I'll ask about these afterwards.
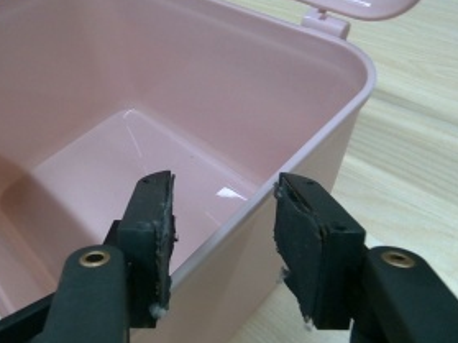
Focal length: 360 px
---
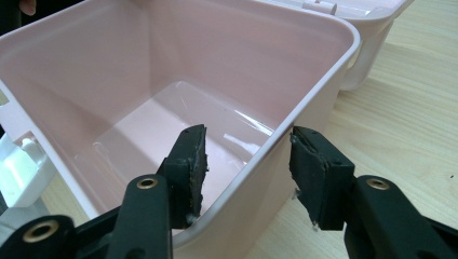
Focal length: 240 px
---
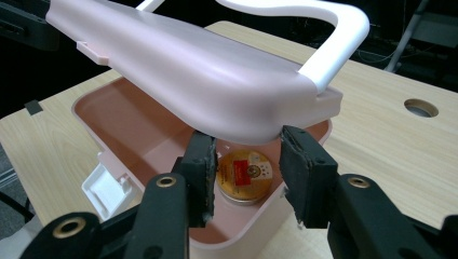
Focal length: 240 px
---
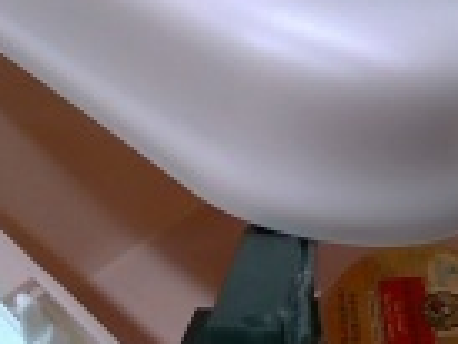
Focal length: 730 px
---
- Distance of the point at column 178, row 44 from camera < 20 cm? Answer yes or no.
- Yes.
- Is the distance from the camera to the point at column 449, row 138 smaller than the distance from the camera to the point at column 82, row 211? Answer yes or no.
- Yes.
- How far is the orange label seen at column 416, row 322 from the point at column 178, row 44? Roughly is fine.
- 20 cm.
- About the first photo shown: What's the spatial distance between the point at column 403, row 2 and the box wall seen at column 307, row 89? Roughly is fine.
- 6 cm.
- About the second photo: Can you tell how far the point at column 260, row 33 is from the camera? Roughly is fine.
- 20 cm.
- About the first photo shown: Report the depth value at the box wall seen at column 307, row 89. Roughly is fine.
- 20 cm.
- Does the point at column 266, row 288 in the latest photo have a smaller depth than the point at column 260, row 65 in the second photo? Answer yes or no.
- Yes.
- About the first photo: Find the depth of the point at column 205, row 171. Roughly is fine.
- 27 cm.
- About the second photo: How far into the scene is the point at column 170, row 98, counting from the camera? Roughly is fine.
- 29 cm.
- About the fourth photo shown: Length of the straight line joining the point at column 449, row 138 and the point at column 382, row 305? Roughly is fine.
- 20 cm.
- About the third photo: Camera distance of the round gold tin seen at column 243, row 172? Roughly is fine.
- 29 cm.
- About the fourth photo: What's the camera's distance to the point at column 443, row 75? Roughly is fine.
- 8 cm.
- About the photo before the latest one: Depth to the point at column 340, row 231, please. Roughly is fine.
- 7 cm.
